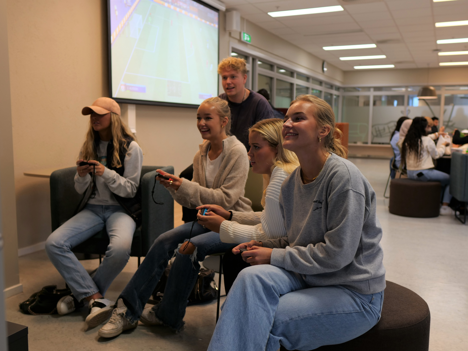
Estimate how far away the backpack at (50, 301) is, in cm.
262.0
